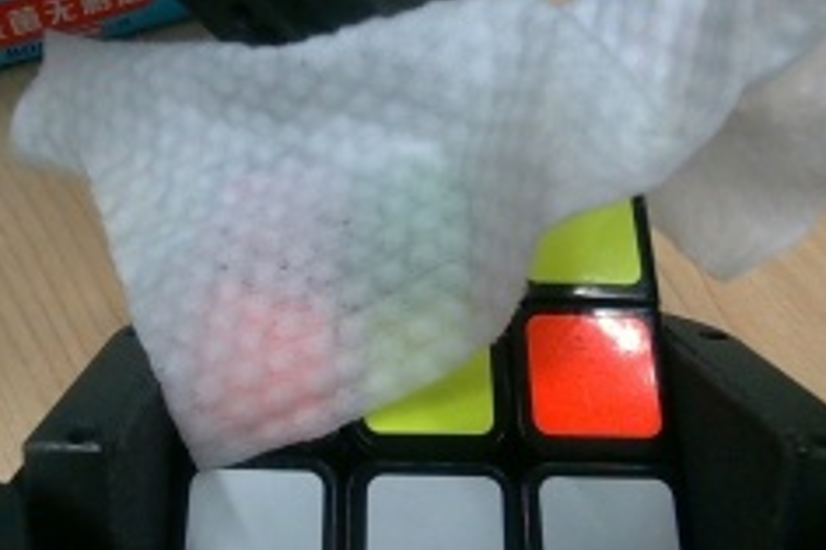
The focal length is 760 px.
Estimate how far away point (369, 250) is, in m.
0.09
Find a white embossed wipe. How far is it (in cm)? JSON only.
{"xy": [334, 229], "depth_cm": 9.4}
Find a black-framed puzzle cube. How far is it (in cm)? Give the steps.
Location: (432, 544)
Edges: (175, 486), (671, 419)
Size in the image = √((671 - 175)² + (486 - 419)²) = 501 px
Real size ≈ 5.6 cm
Depth = focal length · real size / size in the image = 760 · 5.6 / 501 = 8.5 cm
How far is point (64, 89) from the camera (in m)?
0.10
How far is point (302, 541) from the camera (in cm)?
8.1
